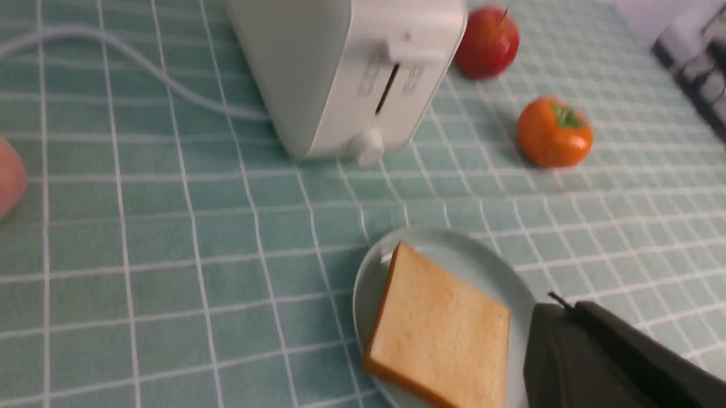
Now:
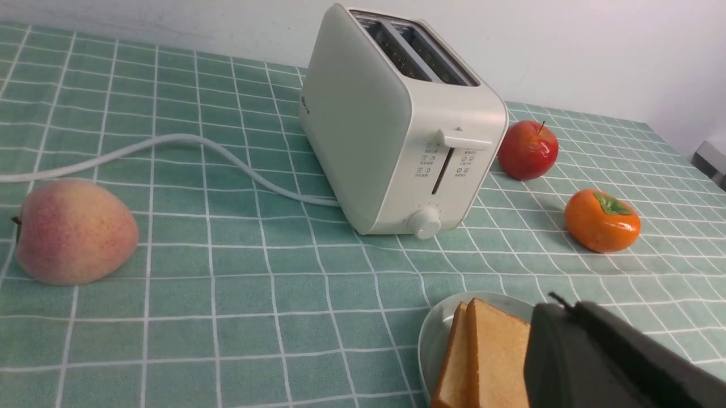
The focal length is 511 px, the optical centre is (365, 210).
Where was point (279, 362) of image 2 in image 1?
[203, 319]
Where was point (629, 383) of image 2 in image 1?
on the gripper
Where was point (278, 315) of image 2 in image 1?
[201, 263]
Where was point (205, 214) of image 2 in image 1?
[111, 137]
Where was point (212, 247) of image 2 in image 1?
[121, 181]
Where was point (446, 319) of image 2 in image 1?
[384, 260]
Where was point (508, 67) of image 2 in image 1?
out of view
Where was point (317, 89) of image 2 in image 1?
out of view
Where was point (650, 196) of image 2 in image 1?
[606, 96]
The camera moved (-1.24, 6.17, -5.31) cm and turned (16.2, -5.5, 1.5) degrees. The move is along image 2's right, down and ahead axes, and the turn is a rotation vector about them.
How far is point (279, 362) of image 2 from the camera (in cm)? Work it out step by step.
In image 1: (203, 319)
Lens distortion: small
Corrected for the turn = (203, 319) rotated by (-16.2, 5.5, -1.5) degrees = (246, 483)
Shift in y = 483 − 362 = 121 px
Pixels from centre = 483 − 210 = 273 px
Depth = (focal length × move down − pixels from centre × move ahead) / shift = (511 × 6.17 − 273 × (-5.31)) / 121 = (3152.87 − (-1449.63)) / 121 = 4602.5 / 121 = 38.0 cm
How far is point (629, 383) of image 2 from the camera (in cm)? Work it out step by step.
In image 1: it moves with the camera, so can't triangulate
Estimated depth ≈ 8.7 cm
